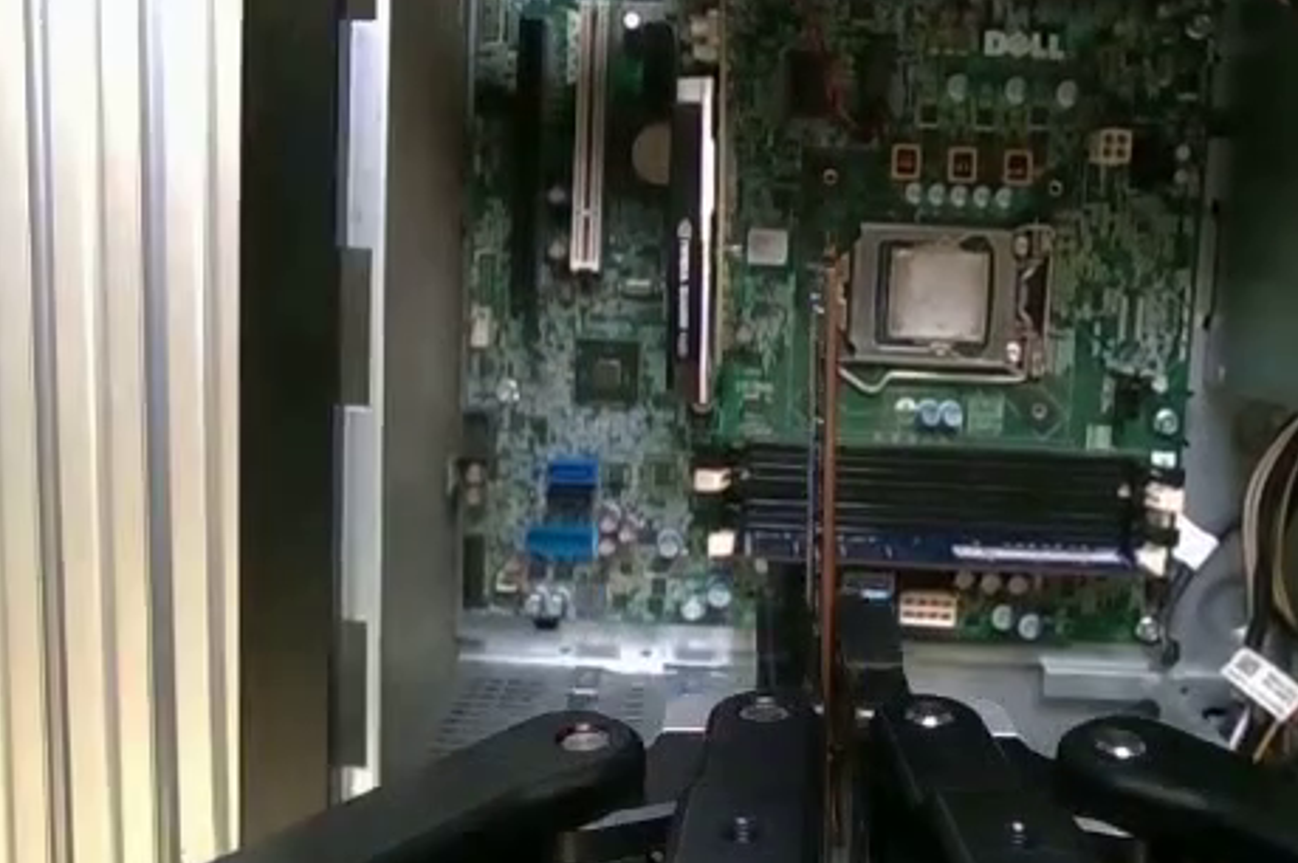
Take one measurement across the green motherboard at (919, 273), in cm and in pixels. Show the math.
Real size ≈ 24.4 cm
Opposite edges: (470, 254), (1195, 285)
Size in the image = √((1195 - 470)² + (285 - 254)²) = 726 px
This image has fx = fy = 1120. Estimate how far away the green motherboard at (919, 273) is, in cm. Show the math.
Depth = focal length · real size / size in the image = 1120 · 24.4 / 726 = 37.6 cm
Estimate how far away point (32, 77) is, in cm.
38.3
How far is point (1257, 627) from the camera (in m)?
0.381
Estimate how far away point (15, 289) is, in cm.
38.8
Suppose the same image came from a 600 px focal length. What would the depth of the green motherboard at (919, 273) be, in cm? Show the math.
Depth = focal length · real size / size in the image = 600 · 24.4 / 726 = 20.2 cm
